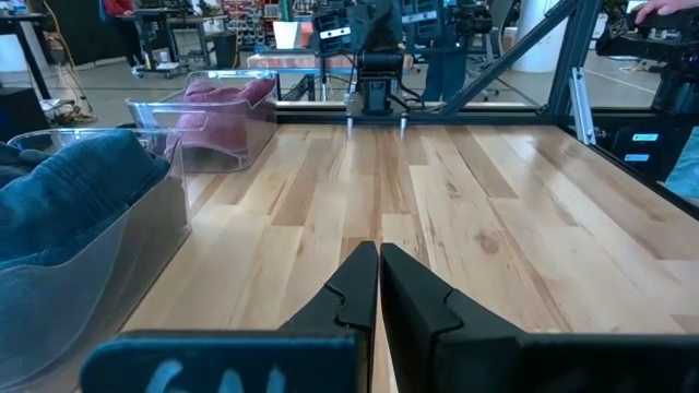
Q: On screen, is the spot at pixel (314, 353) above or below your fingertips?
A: below
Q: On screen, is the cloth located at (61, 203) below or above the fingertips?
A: above
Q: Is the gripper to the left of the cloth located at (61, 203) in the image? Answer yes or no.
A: no
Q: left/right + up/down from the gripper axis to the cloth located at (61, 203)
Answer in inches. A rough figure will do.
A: left by 8 inches / down by 1 inch
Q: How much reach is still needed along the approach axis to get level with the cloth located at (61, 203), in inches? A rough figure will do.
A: approximately 5 inches
